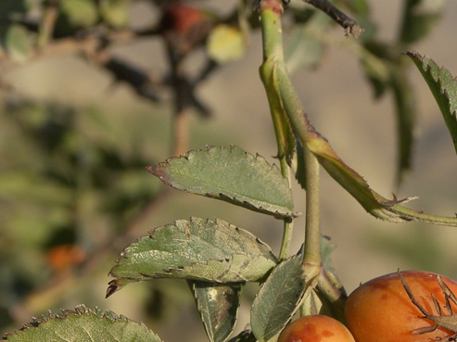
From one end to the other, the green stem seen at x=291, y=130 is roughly 3.7 cm.
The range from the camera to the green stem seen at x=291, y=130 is 15.1 cm.
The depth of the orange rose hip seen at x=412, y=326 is 15.4 cm.
